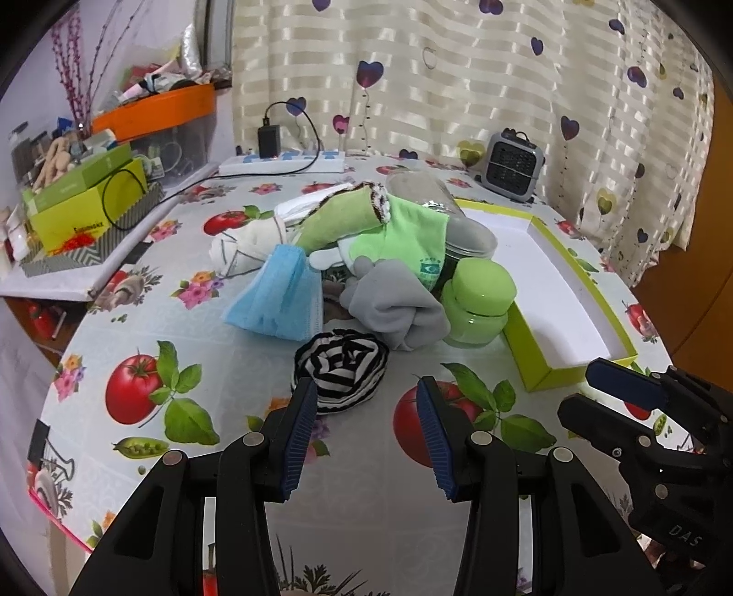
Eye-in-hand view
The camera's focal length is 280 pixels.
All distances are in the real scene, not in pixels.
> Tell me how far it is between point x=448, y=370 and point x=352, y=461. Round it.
Approximately 4 inches.
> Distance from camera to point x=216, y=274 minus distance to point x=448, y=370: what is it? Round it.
Approximately 2 inches.
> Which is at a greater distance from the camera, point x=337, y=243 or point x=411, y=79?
Point x=411, y=79, it's more distant.
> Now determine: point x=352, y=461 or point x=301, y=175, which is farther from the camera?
Farther: point x=301, y=175
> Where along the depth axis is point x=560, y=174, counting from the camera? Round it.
About 22 inches from the camera.
